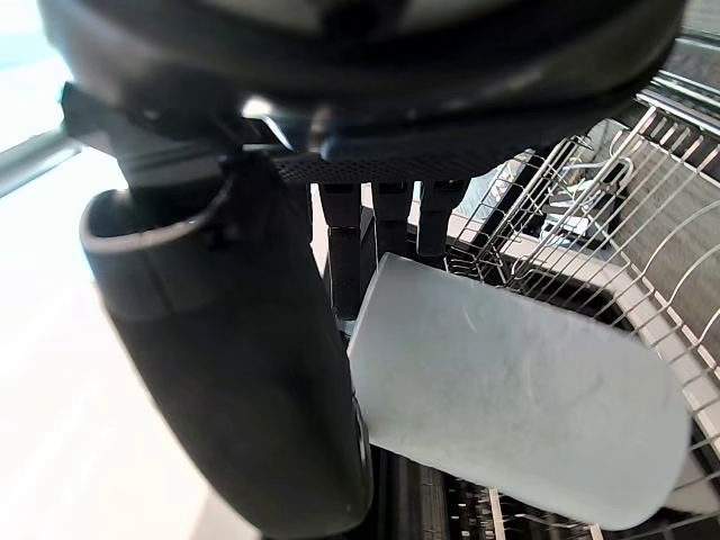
The surface at (x=563, y=459) and the surface at (x=294, y=417) are 7.3 centimetres apart.
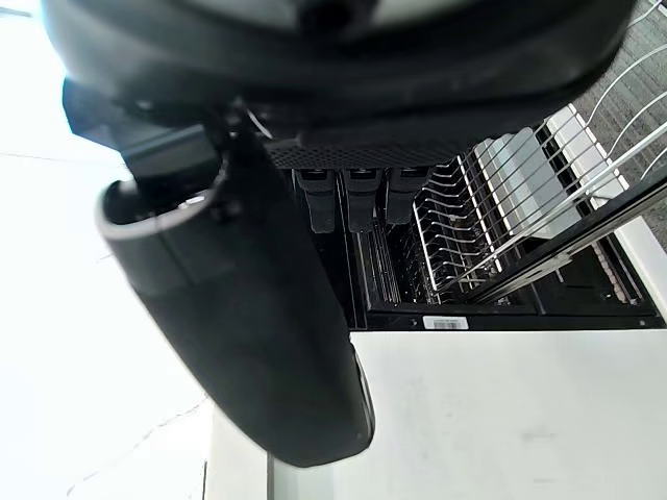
The surface at (x=553, y=475) and the surface at (x=378, y=474) are 19.5 centimetres apart.
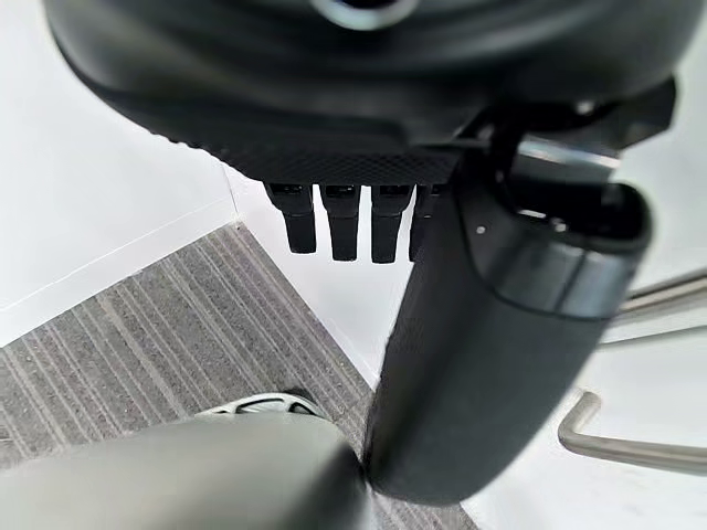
The surface at (x=656, y=462) and the surface at (x=386, y=177) are 14.4 centimetres apart.
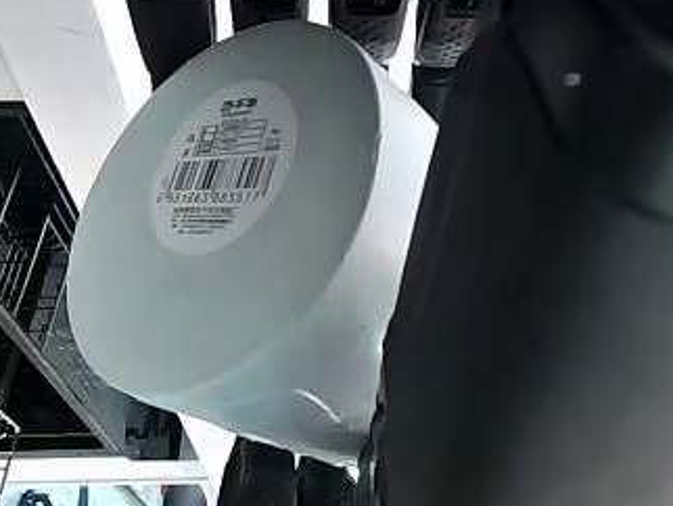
The surface at (x=220, y=145) and the surface at (x=281, y=111) are 1.2 centimetres apart.
